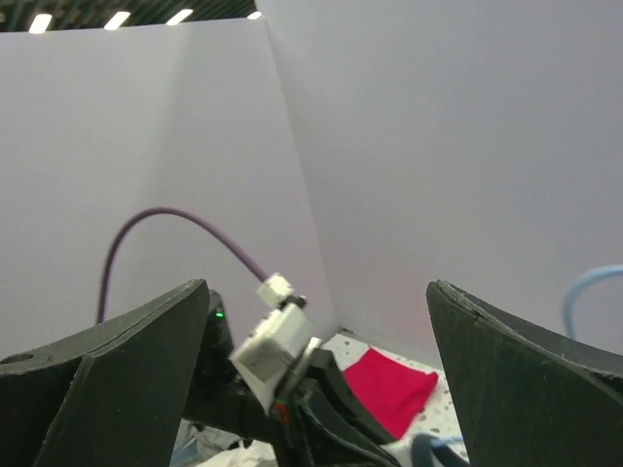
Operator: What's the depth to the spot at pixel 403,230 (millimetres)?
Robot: 911 mm
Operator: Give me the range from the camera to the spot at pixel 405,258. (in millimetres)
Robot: 938 mm
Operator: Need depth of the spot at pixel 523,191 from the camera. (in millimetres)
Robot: 685 mm
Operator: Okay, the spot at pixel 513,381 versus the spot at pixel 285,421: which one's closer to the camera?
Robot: The spot at pixel 513,381
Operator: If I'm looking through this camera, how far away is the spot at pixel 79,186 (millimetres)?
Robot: 712 mm
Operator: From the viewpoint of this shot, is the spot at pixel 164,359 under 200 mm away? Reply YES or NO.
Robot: YES
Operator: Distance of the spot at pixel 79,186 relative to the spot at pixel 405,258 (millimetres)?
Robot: 714 mm
